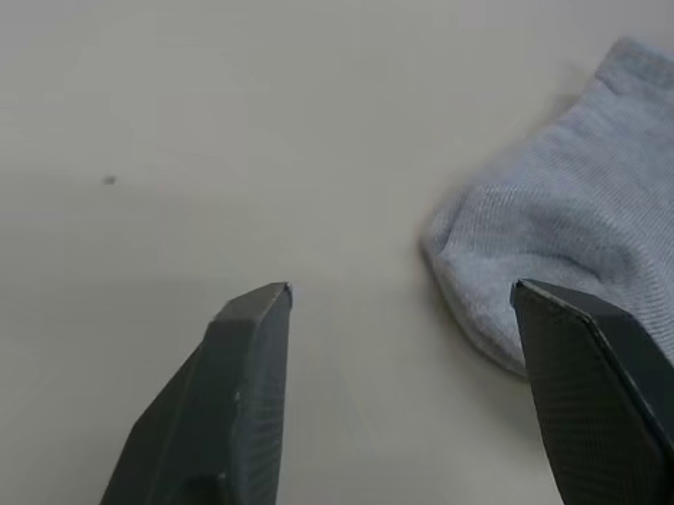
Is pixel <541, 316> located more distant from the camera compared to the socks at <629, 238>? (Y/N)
N
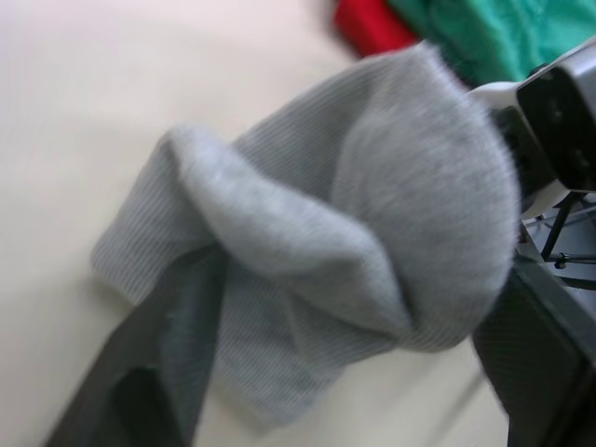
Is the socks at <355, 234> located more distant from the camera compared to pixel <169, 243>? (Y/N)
N
